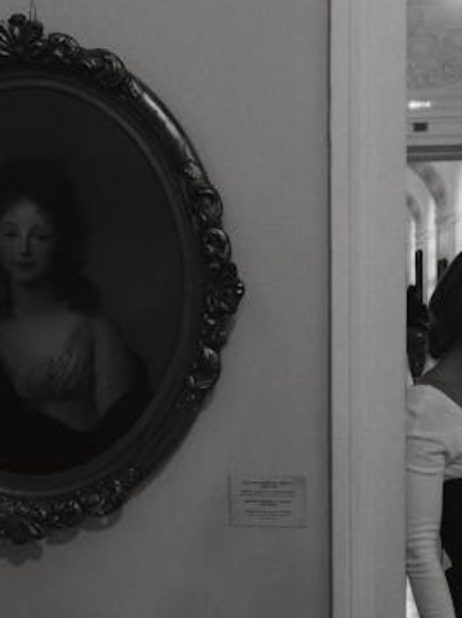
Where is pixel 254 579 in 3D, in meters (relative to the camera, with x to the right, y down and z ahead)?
(0.05, 0.63, 2.23)

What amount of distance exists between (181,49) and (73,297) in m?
0.63

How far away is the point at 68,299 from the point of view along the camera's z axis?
219 centimetres

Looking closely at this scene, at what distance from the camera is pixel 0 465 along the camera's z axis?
2.24m

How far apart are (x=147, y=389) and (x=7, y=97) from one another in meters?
0.76

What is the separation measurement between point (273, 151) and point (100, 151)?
1.31 ft

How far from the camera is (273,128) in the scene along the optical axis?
7.07 feet

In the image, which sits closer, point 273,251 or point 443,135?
point 273,251

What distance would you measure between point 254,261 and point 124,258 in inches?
11.7

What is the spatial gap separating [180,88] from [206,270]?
431mm

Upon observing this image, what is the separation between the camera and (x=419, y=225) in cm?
2480

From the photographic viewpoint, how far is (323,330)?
2.17 metres

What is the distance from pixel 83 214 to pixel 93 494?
2.11ft

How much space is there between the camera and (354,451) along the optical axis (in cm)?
215

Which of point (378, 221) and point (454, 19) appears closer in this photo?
point (378, 221)

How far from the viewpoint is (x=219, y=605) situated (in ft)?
7.33

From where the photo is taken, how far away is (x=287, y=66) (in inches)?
84.2

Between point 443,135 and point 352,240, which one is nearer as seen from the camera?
point 352,240

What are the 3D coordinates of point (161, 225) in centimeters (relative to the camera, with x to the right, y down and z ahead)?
(-16, -19, 215)

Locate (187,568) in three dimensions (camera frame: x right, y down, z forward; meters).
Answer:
(-0.10, 0.61, 2.24)

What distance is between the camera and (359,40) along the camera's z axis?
6.82ft
